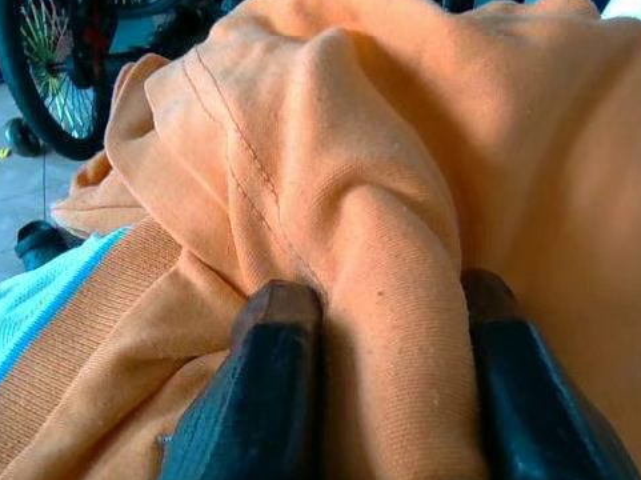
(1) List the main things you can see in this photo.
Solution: An orange garment, some light blue fabric, a spoked wheel and a grey floor are in view.
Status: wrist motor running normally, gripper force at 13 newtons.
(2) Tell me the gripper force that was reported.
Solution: 13 newtons
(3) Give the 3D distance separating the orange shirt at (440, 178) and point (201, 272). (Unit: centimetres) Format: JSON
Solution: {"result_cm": 5.0}
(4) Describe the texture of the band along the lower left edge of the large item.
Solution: It has a ribbed knit texture with fine parallel ridges.
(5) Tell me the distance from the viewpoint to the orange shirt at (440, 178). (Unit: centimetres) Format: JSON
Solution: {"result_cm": 8.8}
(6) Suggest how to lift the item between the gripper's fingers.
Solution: Pinch a fold firmly and lift slowly.
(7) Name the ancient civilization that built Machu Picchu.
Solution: The Inca
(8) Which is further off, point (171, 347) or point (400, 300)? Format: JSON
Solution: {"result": "point (171, 347)"}
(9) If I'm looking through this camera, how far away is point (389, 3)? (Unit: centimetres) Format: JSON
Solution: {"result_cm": 10.4}
